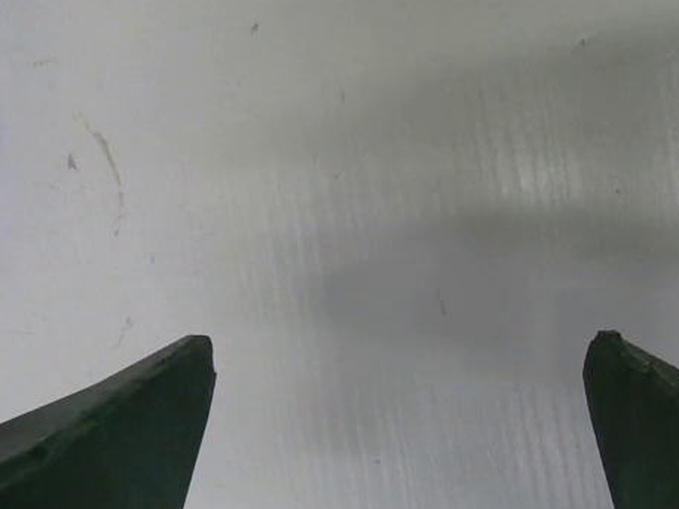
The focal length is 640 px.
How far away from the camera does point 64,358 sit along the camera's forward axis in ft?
0.830

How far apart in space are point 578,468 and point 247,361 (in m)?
0.112

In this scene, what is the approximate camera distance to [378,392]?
20.2cm

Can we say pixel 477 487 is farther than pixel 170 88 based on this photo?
No

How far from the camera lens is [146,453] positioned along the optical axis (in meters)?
0.113

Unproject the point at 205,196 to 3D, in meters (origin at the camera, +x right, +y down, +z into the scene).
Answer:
(-0.043, -0.019, 0.218)

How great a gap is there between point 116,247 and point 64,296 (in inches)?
1.27

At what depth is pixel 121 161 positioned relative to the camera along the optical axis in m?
0.229

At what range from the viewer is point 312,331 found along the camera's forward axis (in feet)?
0.684

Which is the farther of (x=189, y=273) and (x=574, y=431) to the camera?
(x=189, y=273)

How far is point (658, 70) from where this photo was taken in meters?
0.158

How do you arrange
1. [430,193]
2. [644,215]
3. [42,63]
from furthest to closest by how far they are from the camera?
[42,63]
[430,193]
[644,215]

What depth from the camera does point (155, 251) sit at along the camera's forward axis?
0.229m

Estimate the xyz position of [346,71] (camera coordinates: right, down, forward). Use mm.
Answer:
(3, -54, 192)

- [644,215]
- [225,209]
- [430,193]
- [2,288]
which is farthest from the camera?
[2,288]

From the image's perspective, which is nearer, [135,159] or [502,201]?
[502,201]

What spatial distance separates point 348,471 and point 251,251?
0.259ft

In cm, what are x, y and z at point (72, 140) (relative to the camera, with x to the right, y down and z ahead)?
(-9.3, -4.0, 23.7)

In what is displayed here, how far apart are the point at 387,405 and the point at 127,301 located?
10.2cm

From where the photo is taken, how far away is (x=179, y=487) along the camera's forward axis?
128 mm

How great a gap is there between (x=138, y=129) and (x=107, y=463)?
149mm

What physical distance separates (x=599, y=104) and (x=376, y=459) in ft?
0.417

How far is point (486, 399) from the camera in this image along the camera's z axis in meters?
0.188
